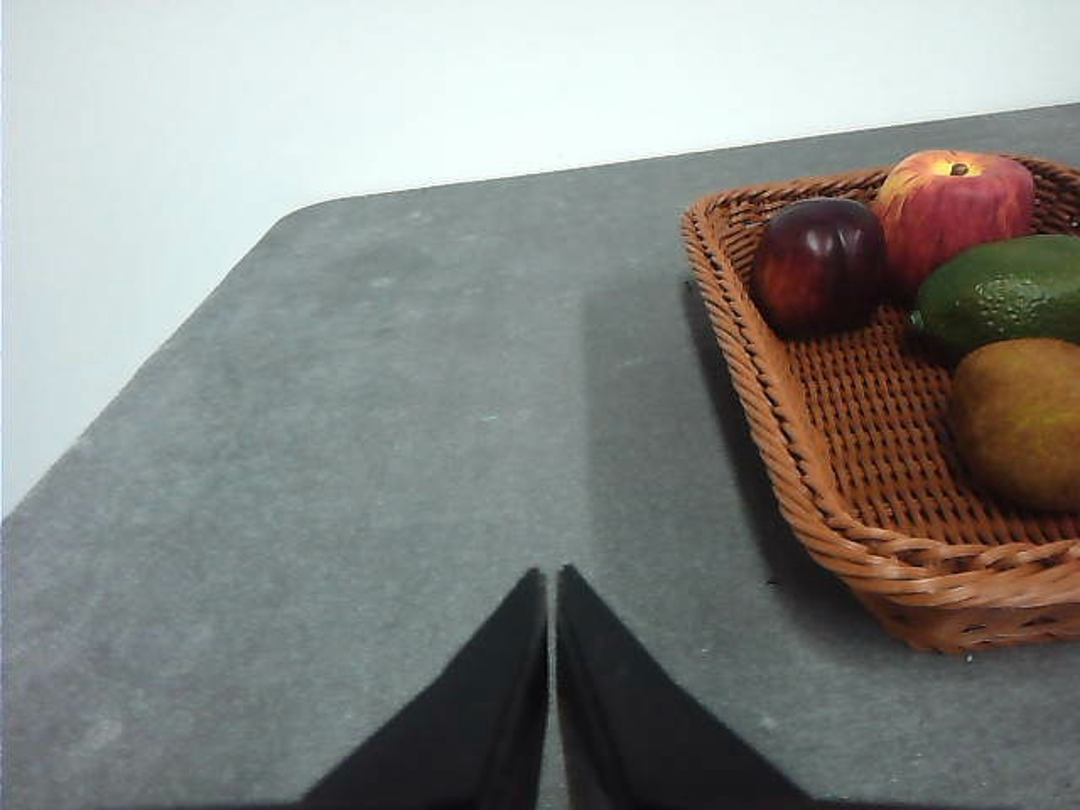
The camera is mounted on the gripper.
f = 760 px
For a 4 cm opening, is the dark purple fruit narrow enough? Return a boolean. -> False
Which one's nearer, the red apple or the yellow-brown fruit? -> The yellow-brown fruit is closer to the camera.
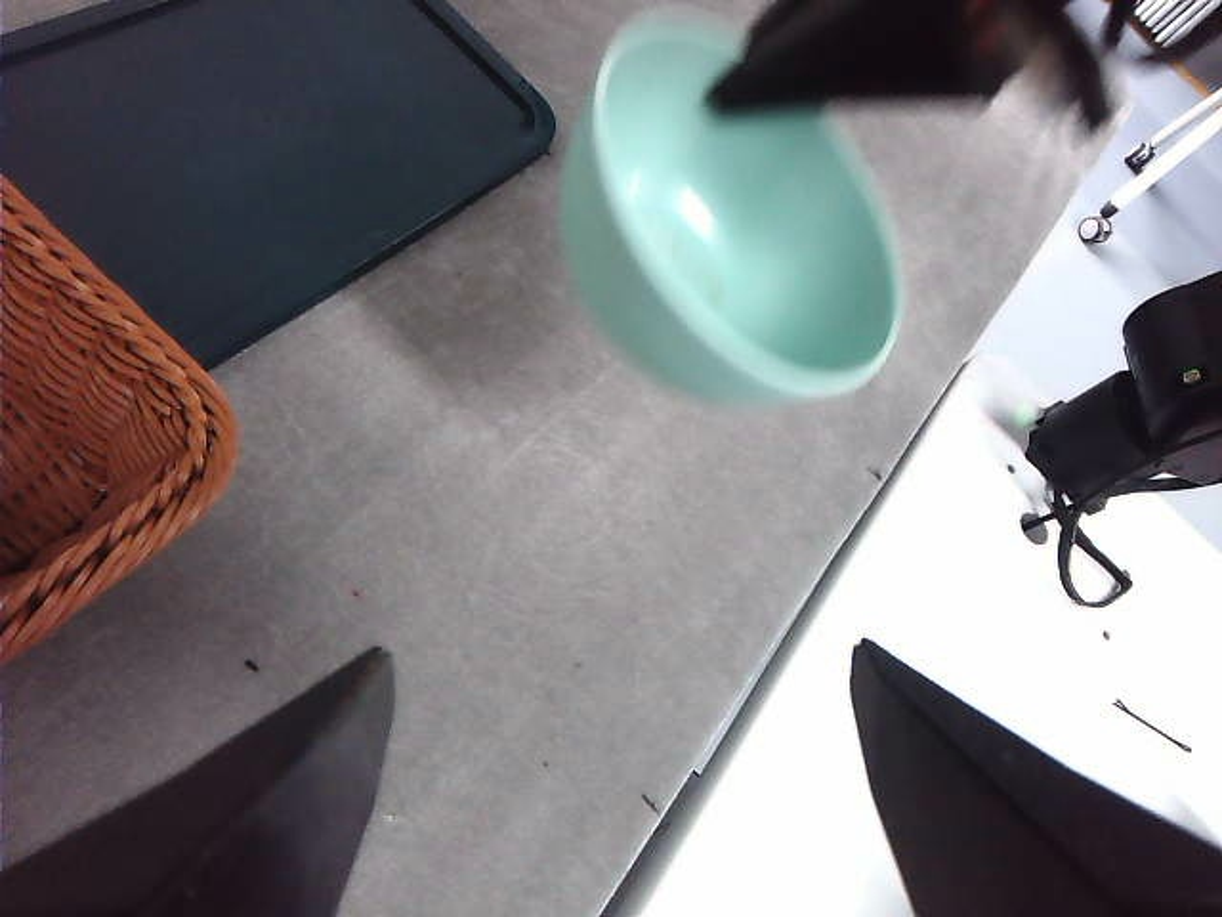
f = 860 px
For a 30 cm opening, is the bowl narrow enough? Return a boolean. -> True
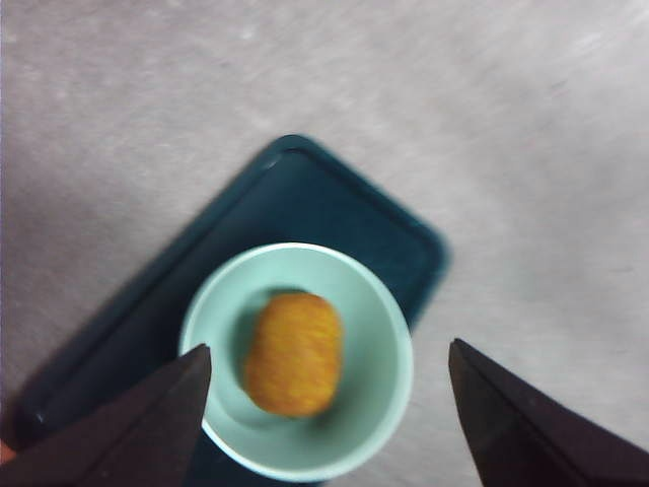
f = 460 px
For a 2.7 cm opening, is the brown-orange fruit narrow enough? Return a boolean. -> False
